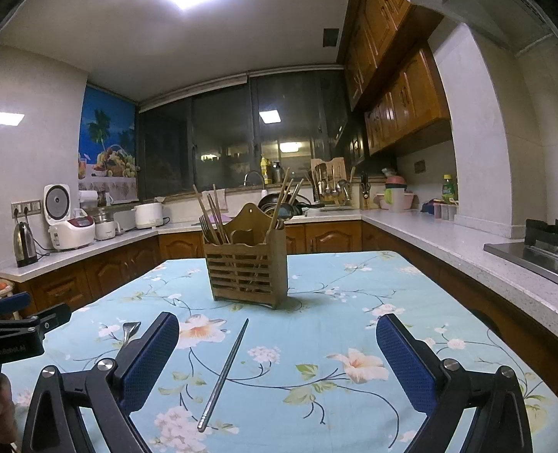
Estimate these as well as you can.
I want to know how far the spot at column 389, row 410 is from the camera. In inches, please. I'd say 6 inches.
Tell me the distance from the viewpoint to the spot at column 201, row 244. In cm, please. About 155 centimetres from the camera.
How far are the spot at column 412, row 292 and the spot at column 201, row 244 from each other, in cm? Roughly 139 centimetres.
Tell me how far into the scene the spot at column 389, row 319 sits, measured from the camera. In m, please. Depth: 0.09 metres.
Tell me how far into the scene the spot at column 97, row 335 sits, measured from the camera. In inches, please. About 11 inches.
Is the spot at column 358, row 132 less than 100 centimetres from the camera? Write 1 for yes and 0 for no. 0
